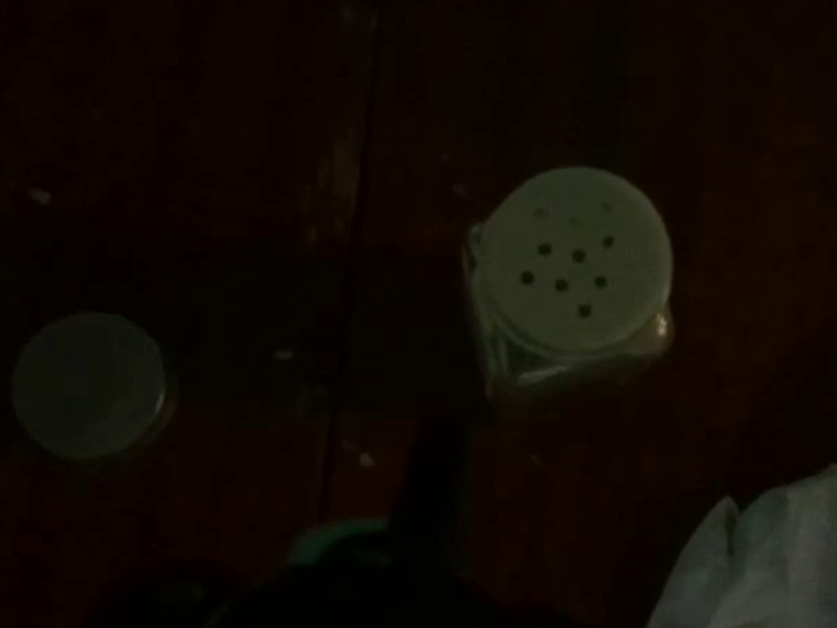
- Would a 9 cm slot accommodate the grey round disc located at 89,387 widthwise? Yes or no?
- Yes
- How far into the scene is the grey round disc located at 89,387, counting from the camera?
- Around 30.2 cm
